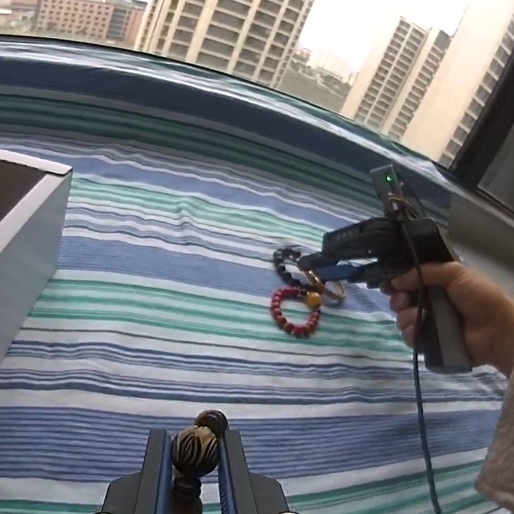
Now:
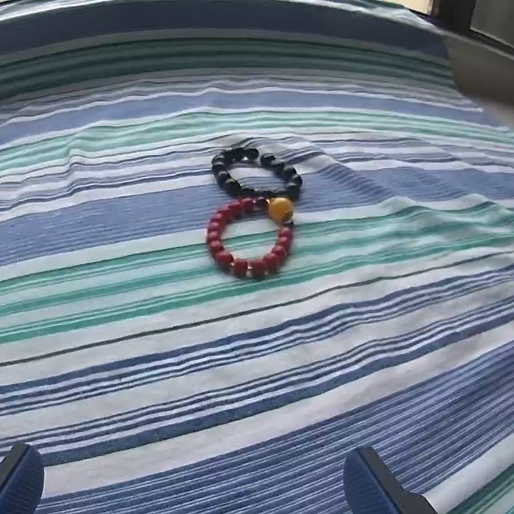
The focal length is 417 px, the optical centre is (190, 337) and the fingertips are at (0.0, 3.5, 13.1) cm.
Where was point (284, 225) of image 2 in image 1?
[315, 311]
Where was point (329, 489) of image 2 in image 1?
[326, 450]
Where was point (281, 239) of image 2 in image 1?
[312, 318]
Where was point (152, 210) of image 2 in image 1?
[237, 275]
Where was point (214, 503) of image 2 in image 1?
[271, 440]
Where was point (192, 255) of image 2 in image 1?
[262, 312]
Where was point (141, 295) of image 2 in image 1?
[234, 325]
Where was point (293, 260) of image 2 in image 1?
[317, 332]
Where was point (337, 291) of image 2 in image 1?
[338, 356]
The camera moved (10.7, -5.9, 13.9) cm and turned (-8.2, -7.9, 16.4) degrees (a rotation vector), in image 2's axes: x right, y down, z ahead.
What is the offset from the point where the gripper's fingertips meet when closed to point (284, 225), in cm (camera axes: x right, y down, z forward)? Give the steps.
In image 1: (315, 311)
Lens distortion: small
With the camera's turn undone = (315, 311) rotated by (8.2, 7.9, -16.4) degrees = (362, 202)
Shift in x = 362 - 284 = 78 px
Pixels from centre = 362 - 190 = 172 px
Depth = (focal length · move right - pixels from centre · move ahead) / shift = (417 · 10.7 - 172 · 13.9) / 78 = (4461.9 - 2390.8) / 78 = 2071.1 / 78 = 26.6 cm
Right of the camera ≈ 6.2 cm
Down from the camera ≈ -7.4 cm
From the fingertips = (right, down, depth) - fingertips = (6.2, -7.4, 26.6) - (0.0, 3.5, 13.1) = (6.2, -10.9, 13.5) cm
Between the fingers? no
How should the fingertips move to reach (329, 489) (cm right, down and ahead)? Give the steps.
In image 1: (326, 450)
Lens distortion: large, but it has little effect on this depth
With the camera's turn undone = (326, 450) rotated by (8.2, 7.9, -16.4) degrees = (408, 341)
Shift in y = 341 - 489 = -148 px
Pixels from centre = 341 - 337 = 4 px
Depth = (focal length · move down - pixels from centre · move ahead) / shift = (417 · (-5.9) - 4 · 13.9) / (-148) = (-2460.3 - 55.6) / (-148) = -2515.9 / (-148) = 17.0 cm
Right of the camera ≈ 6.2 cm
Down from the camera ≈ 6.8 cm
From the fingertips = (right, down, depth) - fingertips = (6.2, 6.8, 17.0) - (0.0, 3.5, 13.1) = (6.2, 3.3, 3.9) cm
Between the fingers? no
